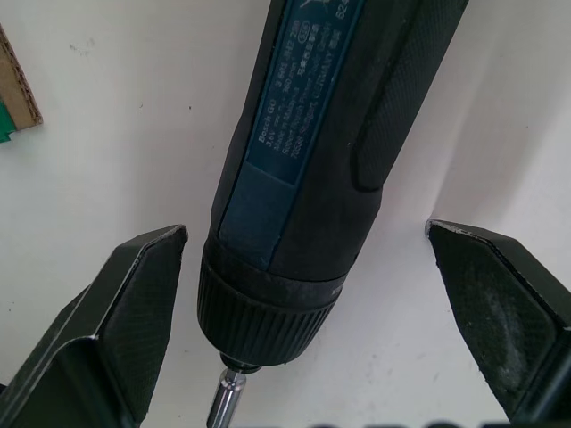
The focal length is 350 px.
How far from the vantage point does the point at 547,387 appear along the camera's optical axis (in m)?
0.060

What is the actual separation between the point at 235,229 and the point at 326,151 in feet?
0.096

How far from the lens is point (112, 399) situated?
6.3 cm

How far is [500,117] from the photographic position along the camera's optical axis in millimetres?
92

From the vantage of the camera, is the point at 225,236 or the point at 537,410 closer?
the point at 537,410

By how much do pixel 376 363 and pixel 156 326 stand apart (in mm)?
83

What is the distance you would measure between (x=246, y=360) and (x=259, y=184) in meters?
0.050

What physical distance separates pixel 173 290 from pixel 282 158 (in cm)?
5.1

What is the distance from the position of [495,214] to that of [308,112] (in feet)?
0.228

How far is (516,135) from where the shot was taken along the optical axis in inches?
3.68

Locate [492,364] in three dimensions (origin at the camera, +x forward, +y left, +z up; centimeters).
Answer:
(7.4, -4.5, -3.3)

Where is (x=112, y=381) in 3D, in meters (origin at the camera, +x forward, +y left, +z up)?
(0.063, 0.031, -0.031)

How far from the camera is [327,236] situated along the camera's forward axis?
0.258 feet

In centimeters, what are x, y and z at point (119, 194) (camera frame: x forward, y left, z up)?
(12.2, 5.8, 0.6)

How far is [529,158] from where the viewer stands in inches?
3.75

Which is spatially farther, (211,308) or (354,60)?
(211,308)

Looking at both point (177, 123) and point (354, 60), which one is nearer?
point (354, 60)

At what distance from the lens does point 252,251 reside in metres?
0.082

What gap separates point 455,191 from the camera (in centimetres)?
10.1

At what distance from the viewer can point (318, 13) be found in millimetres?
63
